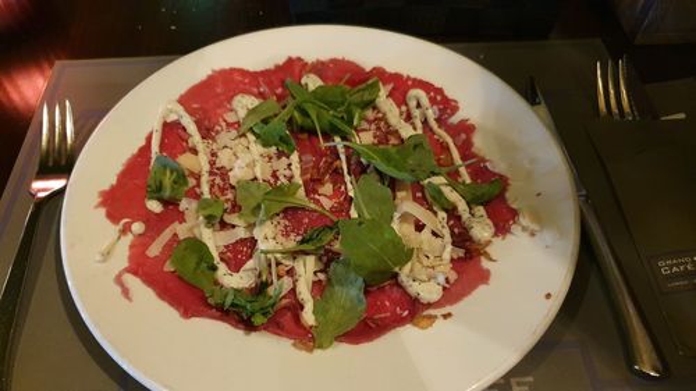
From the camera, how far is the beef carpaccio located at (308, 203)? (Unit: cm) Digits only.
43.5

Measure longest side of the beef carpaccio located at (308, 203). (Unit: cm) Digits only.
21.5

